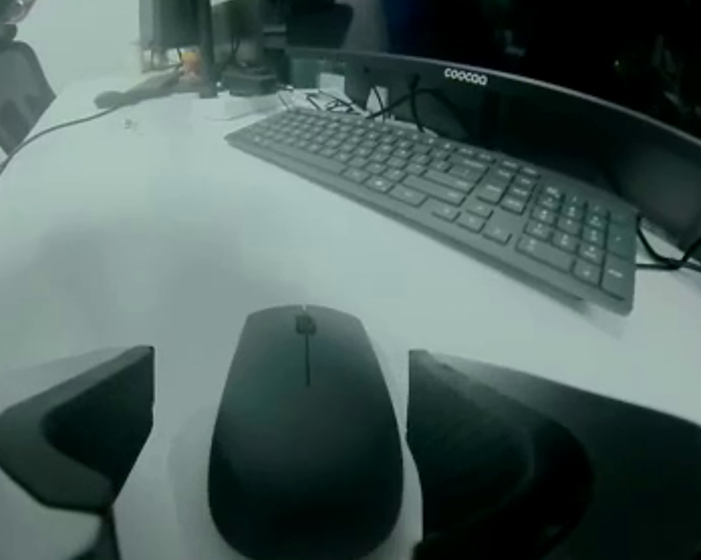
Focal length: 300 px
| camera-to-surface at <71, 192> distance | 21 cm |
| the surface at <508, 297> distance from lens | 20 cm |
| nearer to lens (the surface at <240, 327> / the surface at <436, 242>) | the surface at <240, 327> |
